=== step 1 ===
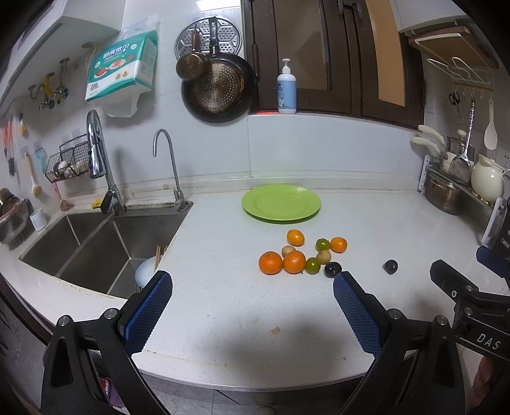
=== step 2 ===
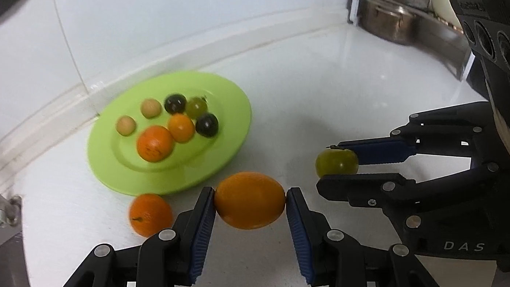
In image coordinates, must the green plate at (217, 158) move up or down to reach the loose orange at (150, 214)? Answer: Down
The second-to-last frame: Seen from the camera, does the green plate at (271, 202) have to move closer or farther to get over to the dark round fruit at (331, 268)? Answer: Closer
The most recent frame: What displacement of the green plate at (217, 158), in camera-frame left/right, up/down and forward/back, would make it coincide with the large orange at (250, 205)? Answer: 3.3 cm right / 1.1 cm down / 11.8 cm back
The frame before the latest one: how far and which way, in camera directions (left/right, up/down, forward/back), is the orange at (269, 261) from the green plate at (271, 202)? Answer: 2.5 cm left / 11.4 cm down / 23.4 cm back
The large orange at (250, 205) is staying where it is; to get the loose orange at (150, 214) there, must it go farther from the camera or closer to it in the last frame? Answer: Closer
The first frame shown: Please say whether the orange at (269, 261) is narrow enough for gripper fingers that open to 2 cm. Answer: No
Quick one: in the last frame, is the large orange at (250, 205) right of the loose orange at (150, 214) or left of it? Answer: Right
